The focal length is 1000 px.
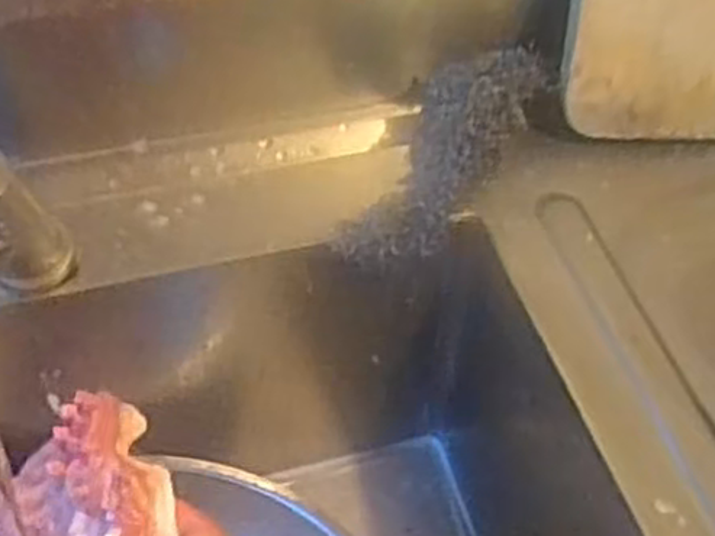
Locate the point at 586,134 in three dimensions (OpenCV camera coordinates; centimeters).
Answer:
(13.0, -7.6, 56.4)

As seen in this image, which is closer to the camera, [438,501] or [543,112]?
[543,112]

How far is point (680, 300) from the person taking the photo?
0.51 m

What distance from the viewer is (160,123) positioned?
21.80 inches

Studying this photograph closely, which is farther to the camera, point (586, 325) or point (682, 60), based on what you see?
point (682, 60)

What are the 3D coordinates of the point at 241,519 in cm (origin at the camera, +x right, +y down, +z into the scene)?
(-6.9, 15.0, 59.6)

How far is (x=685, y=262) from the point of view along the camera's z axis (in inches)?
20.76

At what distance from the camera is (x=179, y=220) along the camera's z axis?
0.53m

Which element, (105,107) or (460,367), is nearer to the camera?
(105,107)

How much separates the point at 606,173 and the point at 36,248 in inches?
12.19

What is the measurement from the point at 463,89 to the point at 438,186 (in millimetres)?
55

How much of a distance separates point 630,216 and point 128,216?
27.3cm

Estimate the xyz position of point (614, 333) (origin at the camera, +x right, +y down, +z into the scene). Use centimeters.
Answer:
(12.8, 3.3, 49.3)

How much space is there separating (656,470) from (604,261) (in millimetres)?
125

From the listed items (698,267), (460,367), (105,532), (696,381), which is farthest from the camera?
(460,367)

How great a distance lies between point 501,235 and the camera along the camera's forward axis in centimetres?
53.0

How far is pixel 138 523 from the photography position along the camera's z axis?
351 mm

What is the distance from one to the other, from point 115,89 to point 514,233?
0.733ft

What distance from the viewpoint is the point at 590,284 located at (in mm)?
514

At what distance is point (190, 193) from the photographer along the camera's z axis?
1.781ft

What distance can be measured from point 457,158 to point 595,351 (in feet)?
0.40

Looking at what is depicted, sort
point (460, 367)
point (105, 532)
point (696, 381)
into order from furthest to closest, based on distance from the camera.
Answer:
point (460, 367) > point (696, 381) > point (105, 532)

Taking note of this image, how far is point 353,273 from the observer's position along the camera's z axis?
1.731 feet
